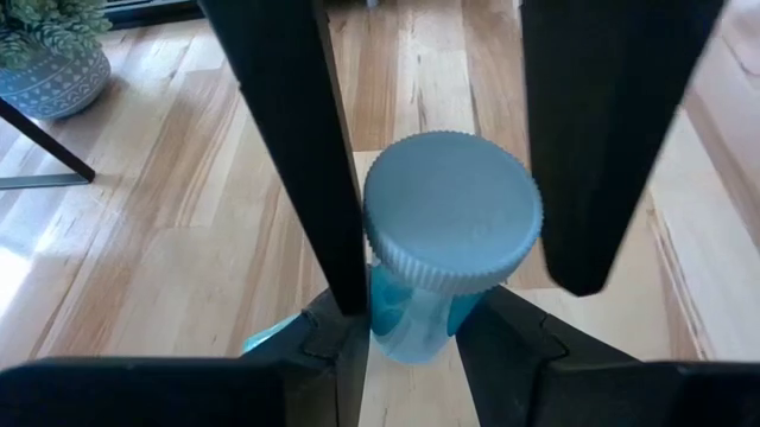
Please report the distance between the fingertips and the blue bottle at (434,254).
0.05 metres
